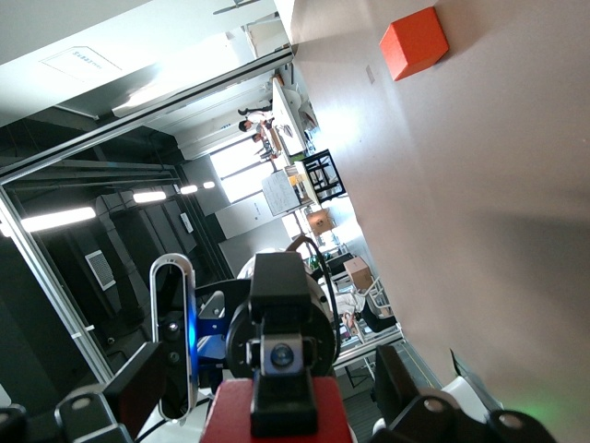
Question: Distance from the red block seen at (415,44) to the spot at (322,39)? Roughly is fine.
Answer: 52 cm

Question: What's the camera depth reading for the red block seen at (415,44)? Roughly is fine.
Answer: 38 cm

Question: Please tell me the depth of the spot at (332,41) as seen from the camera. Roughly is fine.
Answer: 77 cm

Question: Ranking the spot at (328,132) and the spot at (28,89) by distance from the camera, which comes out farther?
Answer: The spot at (28,89)

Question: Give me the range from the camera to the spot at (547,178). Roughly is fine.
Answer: 32 cm

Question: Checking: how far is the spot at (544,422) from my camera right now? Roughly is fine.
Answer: 51 cm

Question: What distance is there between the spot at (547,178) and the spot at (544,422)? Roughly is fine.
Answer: 40 cm

